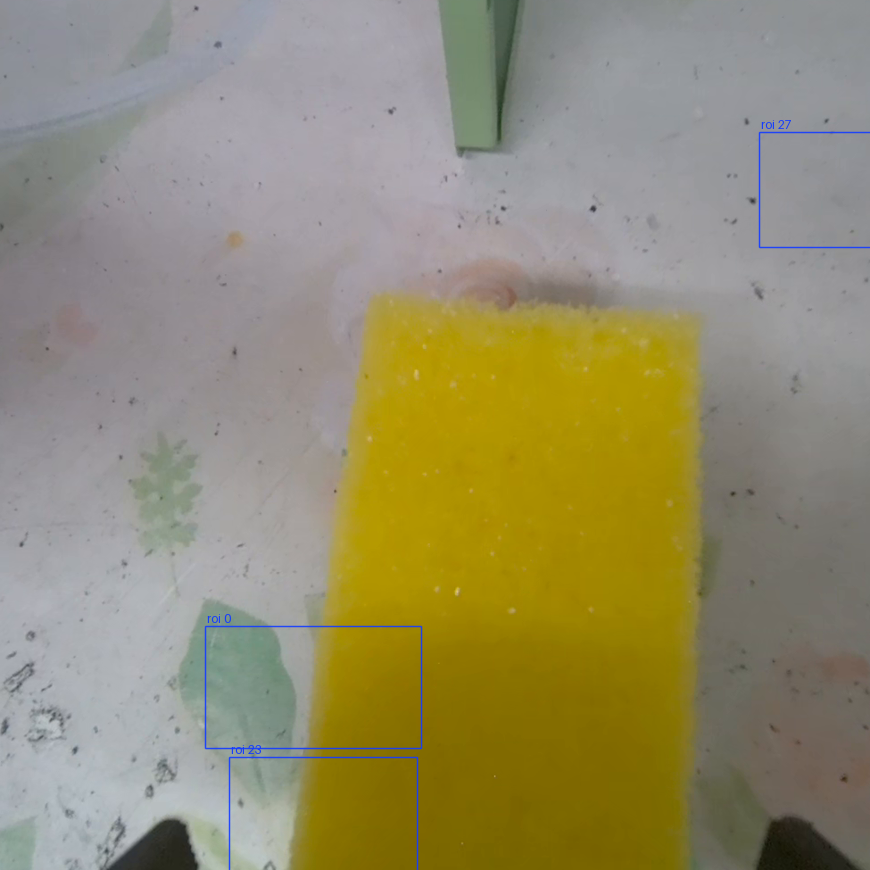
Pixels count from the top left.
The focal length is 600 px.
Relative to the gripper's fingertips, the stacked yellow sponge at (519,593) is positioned 9 mm to the right, 26 mm up and 29 mm forward.
